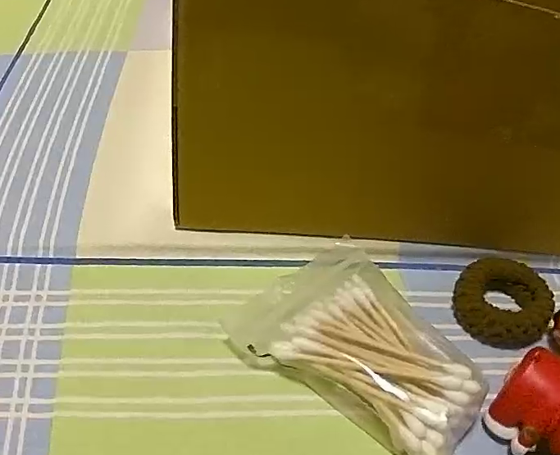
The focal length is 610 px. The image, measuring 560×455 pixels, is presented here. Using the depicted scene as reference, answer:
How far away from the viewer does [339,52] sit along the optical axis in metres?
0.201

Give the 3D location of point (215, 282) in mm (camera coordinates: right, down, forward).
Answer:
(-27, 22, 250)

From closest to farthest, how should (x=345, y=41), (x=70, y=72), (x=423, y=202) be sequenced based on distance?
(x=345, y=41)
(x=423, y=202)
(x=70, y=72)

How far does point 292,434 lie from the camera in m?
0.207

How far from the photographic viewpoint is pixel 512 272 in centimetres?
26.2

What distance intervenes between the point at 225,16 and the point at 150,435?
0.470ft

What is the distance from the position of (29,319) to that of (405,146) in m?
0.162

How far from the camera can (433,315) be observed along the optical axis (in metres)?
0.254

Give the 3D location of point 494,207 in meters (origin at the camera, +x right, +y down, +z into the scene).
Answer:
(0.094, -0.011, 0.259)

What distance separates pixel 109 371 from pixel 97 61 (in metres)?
0.213

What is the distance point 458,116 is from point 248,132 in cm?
7.8

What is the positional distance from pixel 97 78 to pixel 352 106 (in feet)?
0.606

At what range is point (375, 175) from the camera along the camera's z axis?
0.244 m

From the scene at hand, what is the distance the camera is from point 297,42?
19.8cm

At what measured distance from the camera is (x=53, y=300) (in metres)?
0.234

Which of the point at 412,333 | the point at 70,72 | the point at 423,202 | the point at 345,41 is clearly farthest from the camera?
the point at 70,72

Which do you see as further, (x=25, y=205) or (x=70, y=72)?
(x=70, y=72)

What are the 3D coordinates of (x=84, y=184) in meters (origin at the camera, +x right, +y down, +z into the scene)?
(-0.092, -0.022, 0.279)

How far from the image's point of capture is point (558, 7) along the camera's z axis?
1.298 ft

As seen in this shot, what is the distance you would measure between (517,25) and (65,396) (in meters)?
0.206

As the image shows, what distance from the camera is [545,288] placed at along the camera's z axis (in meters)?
0.257

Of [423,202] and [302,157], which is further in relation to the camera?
[423,202]
